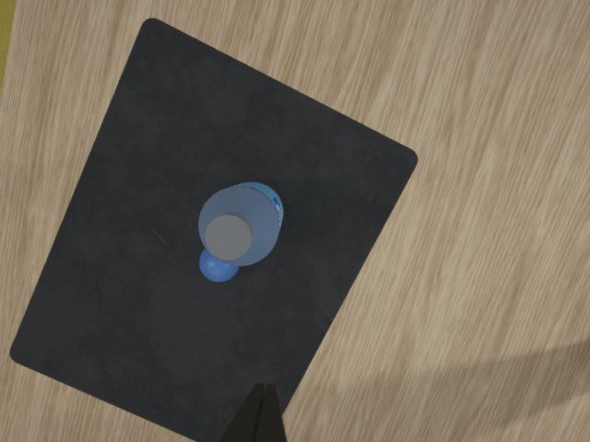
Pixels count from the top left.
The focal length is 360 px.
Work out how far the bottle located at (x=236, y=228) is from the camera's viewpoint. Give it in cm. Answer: Somewhere near 23.3 cm.
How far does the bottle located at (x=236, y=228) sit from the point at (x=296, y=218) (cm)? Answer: ~15.0 cm
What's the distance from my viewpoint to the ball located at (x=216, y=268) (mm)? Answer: Roughly 344 mm from the viewpoint.
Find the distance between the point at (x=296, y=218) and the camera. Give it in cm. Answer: The point at (x=296, y=218) sits about 37.8 cm away.
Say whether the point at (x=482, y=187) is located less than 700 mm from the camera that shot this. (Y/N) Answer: Y
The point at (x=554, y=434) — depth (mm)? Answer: It's roughly 413 mm from the lens.
